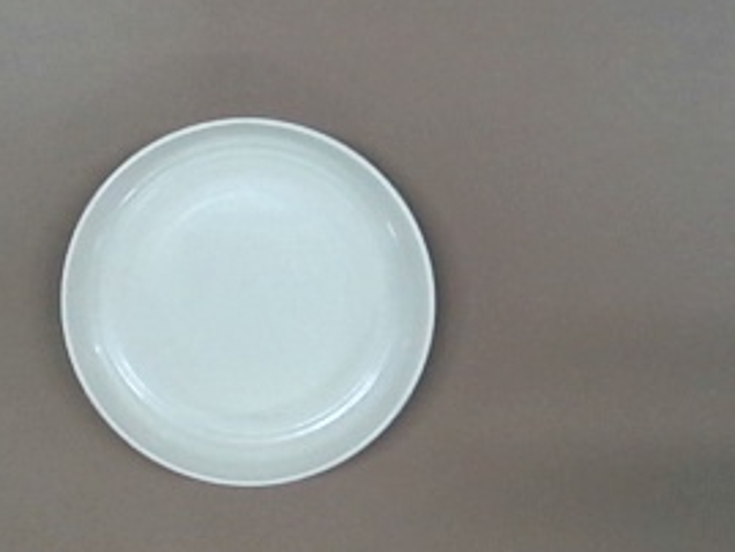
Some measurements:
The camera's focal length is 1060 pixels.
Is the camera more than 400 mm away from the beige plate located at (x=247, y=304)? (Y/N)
Y

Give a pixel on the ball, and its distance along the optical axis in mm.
not in frame

